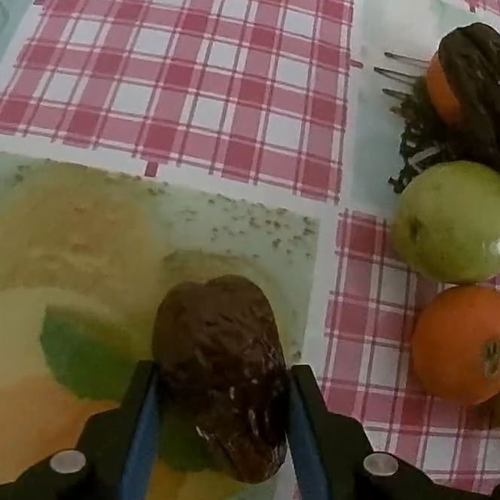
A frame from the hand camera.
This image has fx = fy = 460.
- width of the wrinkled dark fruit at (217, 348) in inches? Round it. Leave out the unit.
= 1
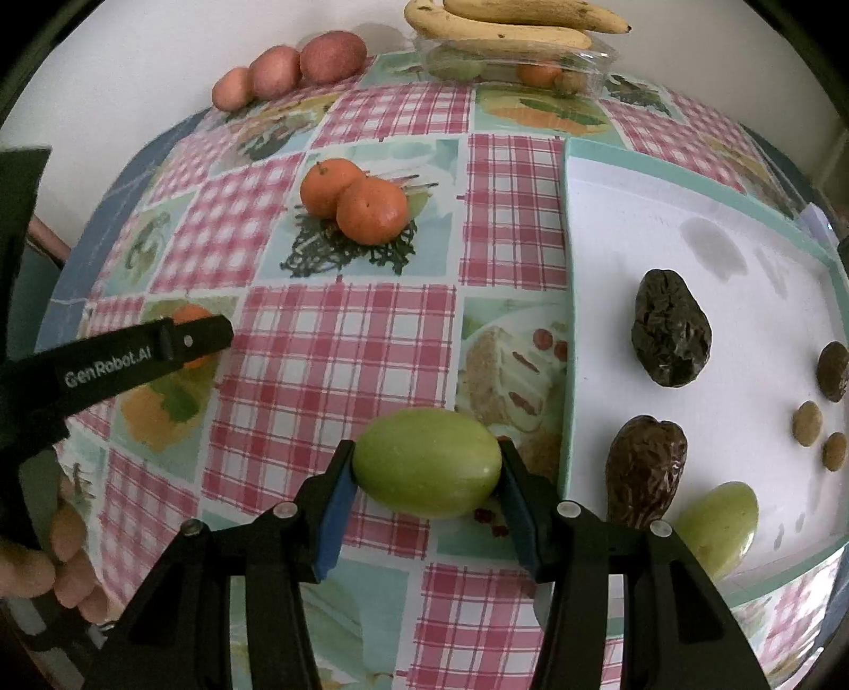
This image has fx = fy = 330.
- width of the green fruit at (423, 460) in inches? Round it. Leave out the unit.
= 2
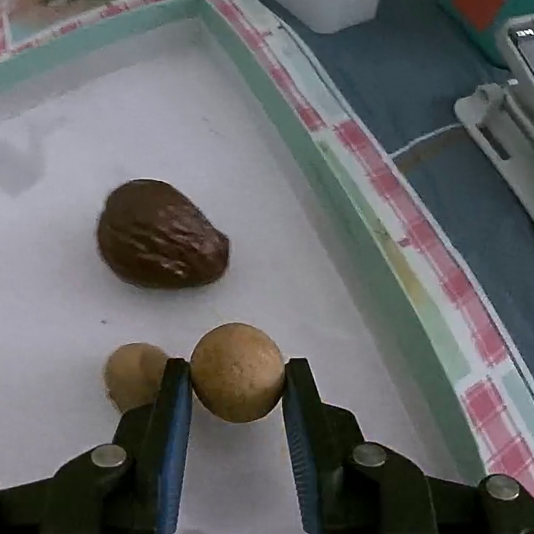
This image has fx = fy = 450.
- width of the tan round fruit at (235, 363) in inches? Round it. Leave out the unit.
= 1
